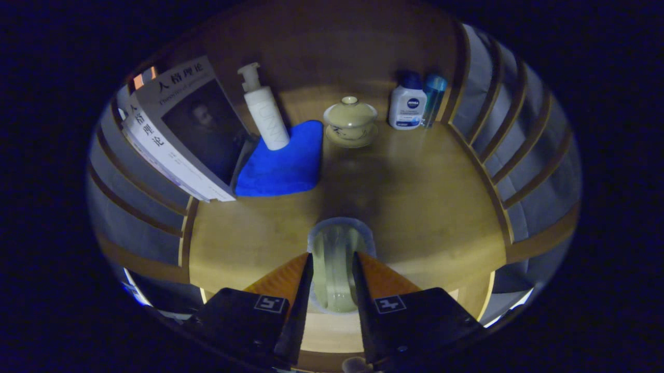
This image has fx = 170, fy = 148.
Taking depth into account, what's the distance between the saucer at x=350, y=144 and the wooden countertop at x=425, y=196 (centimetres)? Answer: 13.9 centimeters
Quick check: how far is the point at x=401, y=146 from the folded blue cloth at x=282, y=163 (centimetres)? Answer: 18.8 centimeters
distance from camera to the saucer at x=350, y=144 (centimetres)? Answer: 24.8 centimeters
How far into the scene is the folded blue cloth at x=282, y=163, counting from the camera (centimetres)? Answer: 23.5 centimeters
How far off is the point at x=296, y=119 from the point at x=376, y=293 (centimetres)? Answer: 30.3 centimeters
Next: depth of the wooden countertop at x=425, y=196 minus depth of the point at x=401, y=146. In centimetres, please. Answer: -4.8 centimeters
